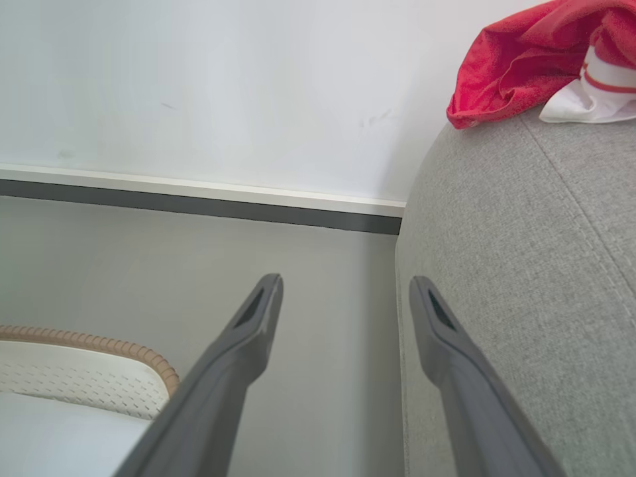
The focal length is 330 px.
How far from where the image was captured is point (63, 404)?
32.3 centimetres

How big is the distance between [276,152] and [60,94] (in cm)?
30.8

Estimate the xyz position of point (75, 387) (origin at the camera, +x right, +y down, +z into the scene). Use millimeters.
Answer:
(-235, 144, 314)

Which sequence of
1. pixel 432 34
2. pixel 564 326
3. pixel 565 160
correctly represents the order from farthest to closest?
pixel 432 34 → pixel 565 160 → pixel 564 326

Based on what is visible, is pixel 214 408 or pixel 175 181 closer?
pixel 214 408

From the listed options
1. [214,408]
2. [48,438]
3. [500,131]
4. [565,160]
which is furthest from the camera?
[48,438]

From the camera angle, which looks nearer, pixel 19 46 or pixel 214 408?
pixel 214 408

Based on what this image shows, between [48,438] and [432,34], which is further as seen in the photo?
[432,34]

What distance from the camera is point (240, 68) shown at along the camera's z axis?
1.409 feet

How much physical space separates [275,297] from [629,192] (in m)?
0.16

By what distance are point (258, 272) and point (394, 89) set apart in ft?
1.06

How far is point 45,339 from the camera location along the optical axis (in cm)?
26.9

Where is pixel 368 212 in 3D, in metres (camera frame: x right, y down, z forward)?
(0.084, -0.044, 0.550)

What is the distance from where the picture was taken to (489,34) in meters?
0.23

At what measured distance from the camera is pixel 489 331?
0.15 meters

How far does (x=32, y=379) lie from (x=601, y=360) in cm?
44.4

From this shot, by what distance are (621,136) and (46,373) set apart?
478mm

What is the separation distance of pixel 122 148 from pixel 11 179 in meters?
0.23

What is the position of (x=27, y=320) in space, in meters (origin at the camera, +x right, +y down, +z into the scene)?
(-0.383, 0.108, 0.435)

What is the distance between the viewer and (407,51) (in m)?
0.39

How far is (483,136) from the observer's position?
22.0 cm

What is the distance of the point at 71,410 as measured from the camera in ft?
1.04

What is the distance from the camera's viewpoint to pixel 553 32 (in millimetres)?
177
